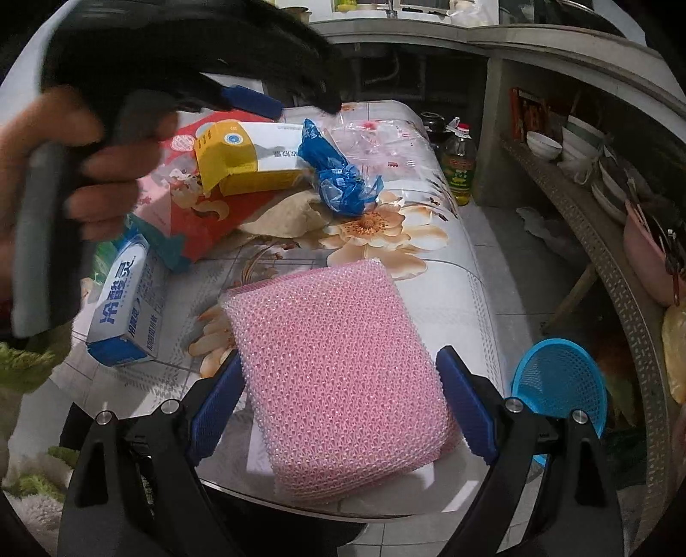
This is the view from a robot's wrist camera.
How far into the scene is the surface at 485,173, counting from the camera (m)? approximately 0.888 meters
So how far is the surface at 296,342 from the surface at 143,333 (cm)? approximately 11.9 centimeters
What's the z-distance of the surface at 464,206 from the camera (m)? approximately 1.011 meters
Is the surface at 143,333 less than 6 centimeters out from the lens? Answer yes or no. no
